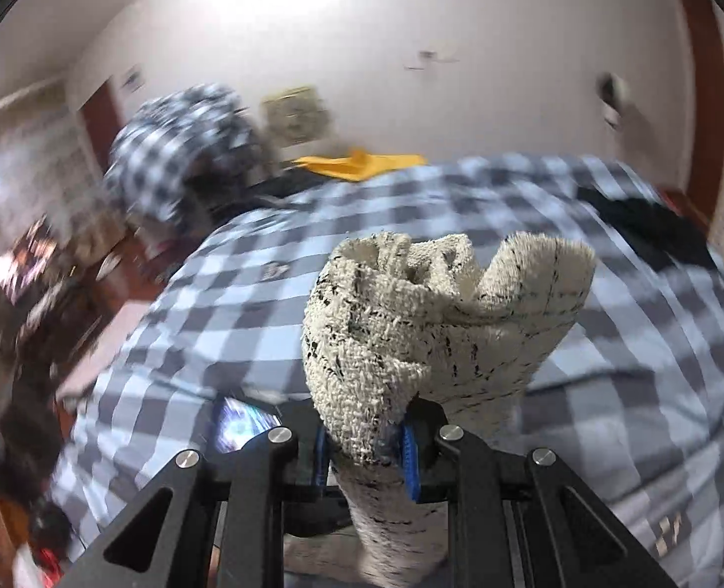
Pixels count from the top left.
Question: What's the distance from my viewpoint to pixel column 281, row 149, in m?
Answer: 1.885 m.

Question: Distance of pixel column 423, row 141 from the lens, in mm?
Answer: Pixel column 423, row 141 sits about 1835 mm away.

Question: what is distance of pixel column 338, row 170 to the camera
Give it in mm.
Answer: That's 903 mm.

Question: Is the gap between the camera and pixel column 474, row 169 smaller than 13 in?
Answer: No

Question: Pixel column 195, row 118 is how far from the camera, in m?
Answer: Looks like 1.136 m.

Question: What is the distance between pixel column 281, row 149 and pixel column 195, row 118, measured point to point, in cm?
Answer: Best guess: 80.1 cm.

